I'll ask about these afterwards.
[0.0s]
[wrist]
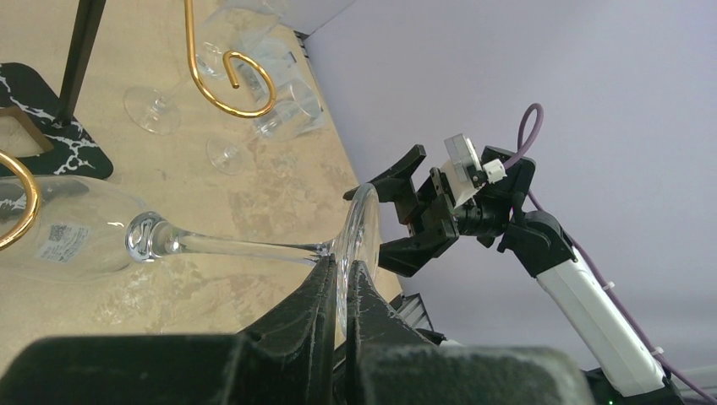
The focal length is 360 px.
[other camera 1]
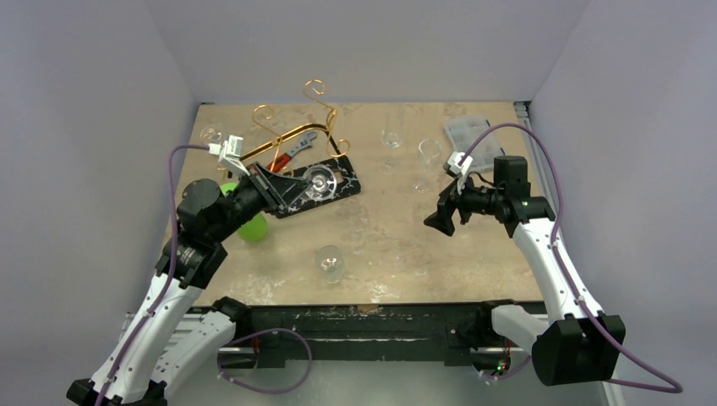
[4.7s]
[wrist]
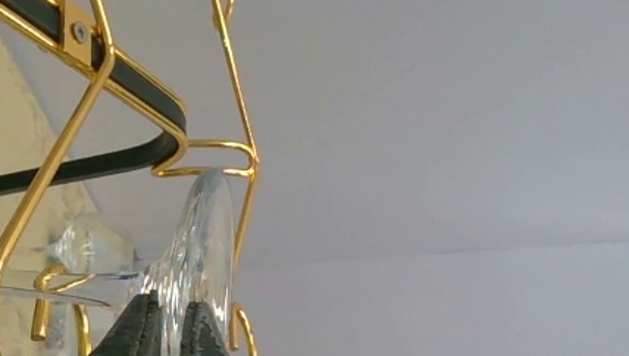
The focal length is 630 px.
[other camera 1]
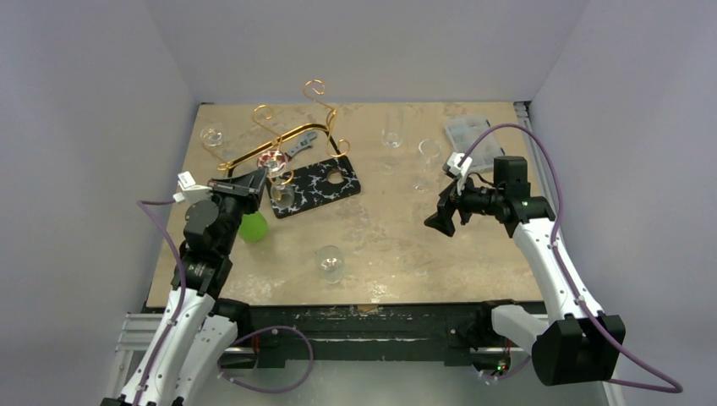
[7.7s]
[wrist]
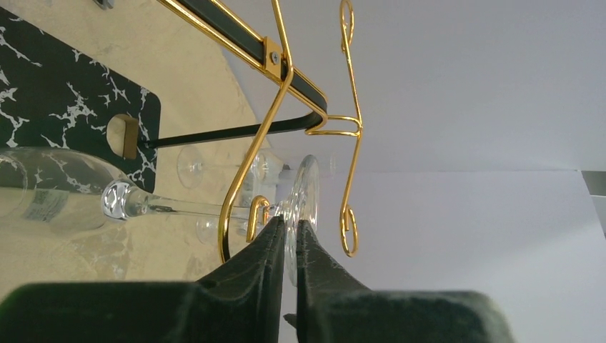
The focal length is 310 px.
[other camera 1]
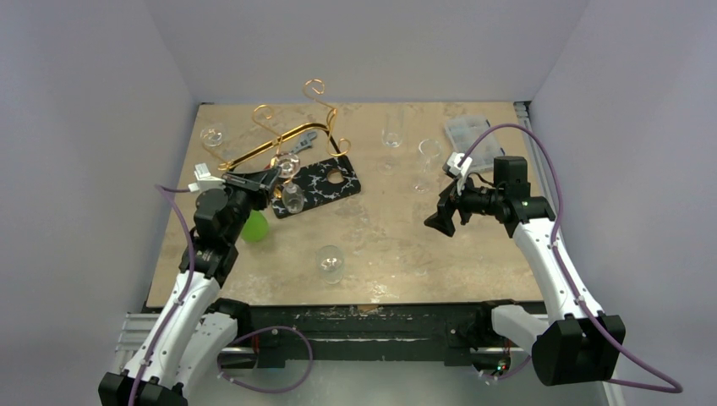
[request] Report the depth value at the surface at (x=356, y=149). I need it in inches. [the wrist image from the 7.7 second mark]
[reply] Roughly 12.1 in from the viewpoint.
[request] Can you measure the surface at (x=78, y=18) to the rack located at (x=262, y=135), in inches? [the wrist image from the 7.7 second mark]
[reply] Roughly 12.2 in in a straight line.
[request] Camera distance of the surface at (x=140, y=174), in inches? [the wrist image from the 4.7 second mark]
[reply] 34.4 in, roughly.
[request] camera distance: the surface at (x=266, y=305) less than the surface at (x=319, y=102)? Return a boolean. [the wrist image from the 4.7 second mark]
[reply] false
